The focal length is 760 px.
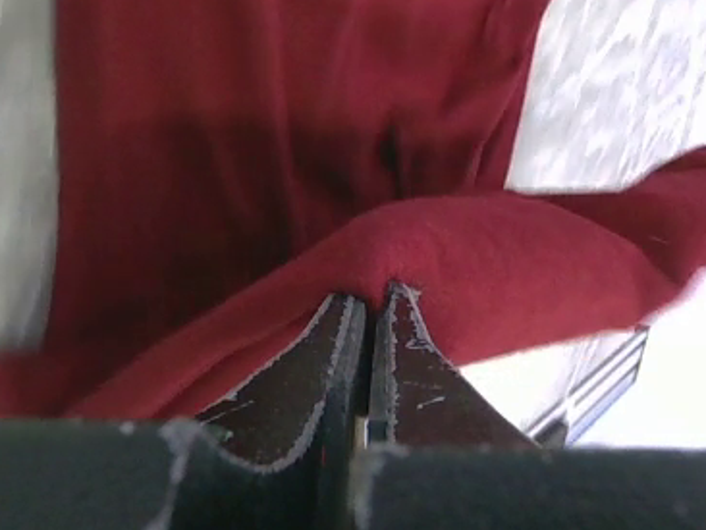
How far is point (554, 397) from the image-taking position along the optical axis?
645 millimetres

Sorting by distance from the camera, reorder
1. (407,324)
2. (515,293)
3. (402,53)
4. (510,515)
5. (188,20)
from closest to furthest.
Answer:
(510,515), (407,324), (515,293), (188,20), (402,53)

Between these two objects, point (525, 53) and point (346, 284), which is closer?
point (346, 284)

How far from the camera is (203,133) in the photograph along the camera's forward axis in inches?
9.63

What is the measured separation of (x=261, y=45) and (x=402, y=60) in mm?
83

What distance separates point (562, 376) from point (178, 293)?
1.479ft

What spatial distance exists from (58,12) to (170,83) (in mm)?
38

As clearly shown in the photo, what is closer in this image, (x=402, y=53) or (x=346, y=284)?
(x=346, y=284)

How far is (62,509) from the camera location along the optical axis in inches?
1.31

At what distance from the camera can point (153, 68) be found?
0.724ft

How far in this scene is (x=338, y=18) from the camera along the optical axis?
269 millimetres

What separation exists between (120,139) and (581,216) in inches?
5.40

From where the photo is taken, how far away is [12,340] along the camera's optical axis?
232mm

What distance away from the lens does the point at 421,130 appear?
33.1 centimetres

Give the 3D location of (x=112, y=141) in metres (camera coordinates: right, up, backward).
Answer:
(-0.070, 0.036, -0.223)

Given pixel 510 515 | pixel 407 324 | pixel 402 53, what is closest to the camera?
pixel 510 515

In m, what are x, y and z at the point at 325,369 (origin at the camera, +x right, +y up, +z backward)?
(-0.003, -0.013, -0.098)

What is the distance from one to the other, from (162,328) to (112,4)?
106 mm

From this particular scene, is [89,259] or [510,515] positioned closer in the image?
[510,515]

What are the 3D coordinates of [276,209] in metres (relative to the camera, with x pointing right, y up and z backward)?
(-0.027, 0.020, -0.275)

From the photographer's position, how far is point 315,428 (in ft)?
0.258

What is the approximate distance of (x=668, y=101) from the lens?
58.9 centimetres

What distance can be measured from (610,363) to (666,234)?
538 mm
